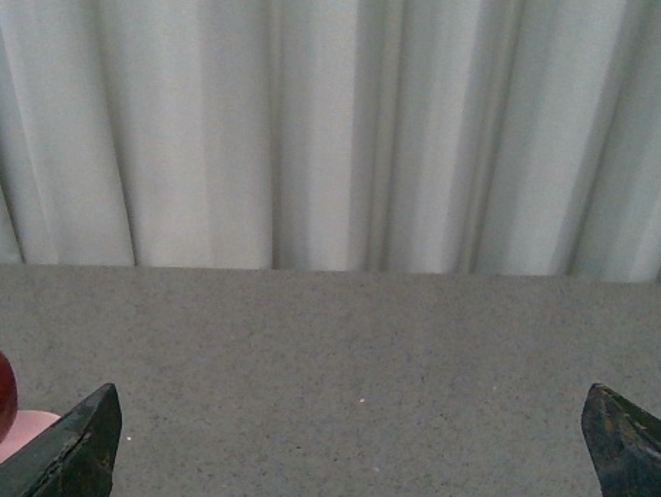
<question>Checking: how far is pixel (125, 288) from my camera right now?
Options: 17.9 inches | 25.8 inches</question>
<answer>25.8 inches</answer>
<question>Who's farther from the camera here, pixel (275, 247) or pixel (148, 78)?
Options: pixel (275, 247) | pixel (148, 78)</question>
<answer>pixel (275, 247)</answer>
<question>Camera-wise, pixel (372, 250) or pixel (209, 304), which is closer?
Options: pixel (209, 304) | pixel (372, 250)</question>
<answer>pixel (209, 304)</answer>
<question>How far does the camera sit from pixel (351, 181)?
Options: 18.6 inches | 52.3 inches | 26.3 inches | 37.1 inches</question>
<answer>26.3 inches</answer>
<question>how far is it pixel (372, 250) to pixel (209, 304)
Options: 18.4 inches | 9.1 inches</question>
<answer>9.1 inches</answer>
